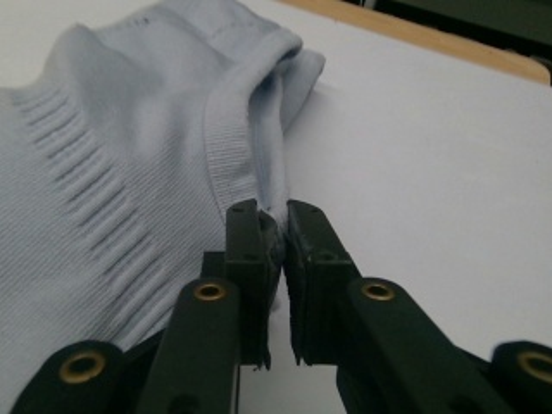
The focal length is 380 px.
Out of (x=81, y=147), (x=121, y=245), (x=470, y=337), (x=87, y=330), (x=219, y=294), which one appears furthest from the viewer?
(x=470, y=337)

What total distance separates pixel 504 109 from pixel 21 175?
32.6 cm

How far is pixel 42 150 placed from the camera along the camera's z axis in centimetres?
14.4

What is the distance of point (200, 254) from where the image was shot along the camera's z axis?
13.1 cm

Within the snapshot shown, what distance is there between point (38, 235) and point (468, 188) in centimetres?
23.2

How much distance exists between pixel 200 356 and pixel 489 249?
20.0 centimetres

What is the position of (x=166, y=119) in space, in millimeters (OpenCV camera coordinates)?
(-49, -39, 163)

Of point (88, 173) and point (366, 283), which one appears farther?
point (88, 173)

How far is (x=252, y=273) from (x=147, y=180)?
0.082 meters

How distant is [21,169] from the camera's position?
137 mm

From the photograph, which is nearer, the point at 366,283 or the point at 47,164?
the point at 366,283

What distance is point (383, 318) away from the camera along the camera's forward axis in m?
0.065

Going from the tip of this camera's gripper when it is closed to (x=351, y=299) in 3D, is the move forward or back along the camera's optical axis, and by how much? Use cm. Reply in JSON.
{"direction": "back", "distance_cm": 4.3}

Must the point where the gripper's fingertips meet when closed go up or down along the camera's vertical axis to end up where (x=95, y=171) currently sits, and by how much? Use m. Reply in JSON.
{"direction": "up", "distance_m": 0.022}

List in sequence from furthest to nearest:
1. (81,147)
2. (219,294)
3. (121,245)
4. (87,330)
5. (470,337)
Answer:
(470,337), (81,147), (121,245), (87,330), (219,294)

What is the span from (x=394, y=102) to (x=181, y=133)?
0.609ft

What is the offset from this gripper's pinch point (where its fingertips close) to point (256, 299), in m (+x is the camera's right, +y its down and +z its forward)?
(-0.002, 0.010, -0.035)

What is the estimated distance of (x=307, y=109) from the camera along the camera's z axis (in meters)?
0.267

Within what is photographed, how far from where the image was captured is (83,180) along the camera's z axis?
0.448 feet

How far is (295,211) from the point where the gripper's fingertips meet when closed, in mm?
13

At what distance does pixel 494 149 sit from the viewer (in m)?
0.270

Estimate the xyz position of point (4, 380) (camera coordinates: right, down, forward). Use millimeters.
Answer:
(-72, 46, 92)

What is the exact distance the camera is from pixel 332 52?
322 millimetres

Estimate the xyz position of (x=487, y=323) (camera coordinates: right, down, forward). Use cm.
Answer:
(9.7, 5.4, 18.2)

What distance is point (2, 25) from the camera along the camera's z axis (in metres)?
0.278

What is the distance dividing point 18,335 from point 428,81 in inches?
12.64

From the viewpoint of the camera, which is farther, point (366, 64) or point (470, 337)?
point (366, 64)
